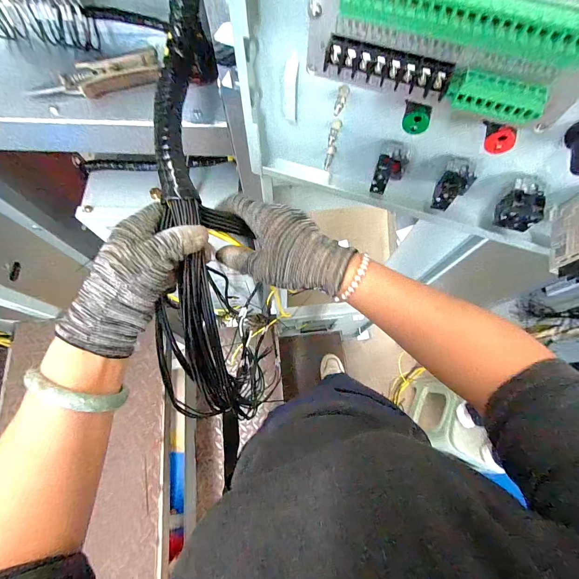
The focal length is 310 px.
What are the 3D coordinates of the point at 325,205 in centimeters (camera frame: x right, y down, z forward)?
(5.5, -12.8, 47.0)

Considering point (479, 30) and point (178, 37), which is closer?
point (479, 30)

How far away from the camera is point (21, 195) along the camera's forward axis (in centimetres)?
56.7

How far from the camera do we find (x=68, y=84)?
37.7cm

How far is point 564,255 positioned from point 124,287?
38.8 centimetres

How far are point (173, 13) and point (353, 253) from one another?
292mm

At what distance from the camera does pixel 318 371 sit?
139.4cm

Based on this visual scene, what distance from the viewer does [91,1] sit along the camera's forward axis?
374 millimetres

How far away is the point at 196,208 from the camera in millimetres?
269

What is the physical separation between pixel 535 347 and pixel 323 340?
3.860ft

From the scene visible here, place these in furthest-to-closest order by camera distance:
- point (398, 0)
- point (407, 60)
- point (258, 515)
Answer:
point (258, 515)
point (407, 60)
point (398, 0)

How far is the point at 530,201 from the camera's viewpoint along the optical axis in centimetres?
28.7

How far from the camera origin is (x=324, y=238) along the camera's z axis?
0.287 m

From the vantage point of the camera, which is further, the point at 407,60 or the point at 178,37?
the point at 178,37

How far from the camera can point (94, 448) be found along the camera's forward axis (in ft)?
0.823

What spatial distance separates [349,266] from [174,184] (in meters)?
0.169

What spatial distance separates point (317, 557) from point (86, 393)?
191mm

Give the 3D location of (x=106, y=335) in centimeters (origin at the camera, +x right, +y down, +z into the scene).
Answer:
(-13.8, 3.4, 23.1)

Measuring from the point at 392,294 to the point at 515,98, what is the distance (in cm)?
15.3

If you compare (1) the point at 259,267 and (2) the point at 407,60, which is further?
(1) the point at 259,267

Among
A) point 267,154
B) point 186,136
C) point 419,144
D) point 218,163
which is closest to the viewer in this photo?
point 419,144

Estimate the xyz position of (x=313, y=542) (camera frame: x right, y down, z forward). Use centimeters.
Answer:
(1.3, 14.2, 17.2)

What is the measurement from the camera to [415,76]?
16.6 cm
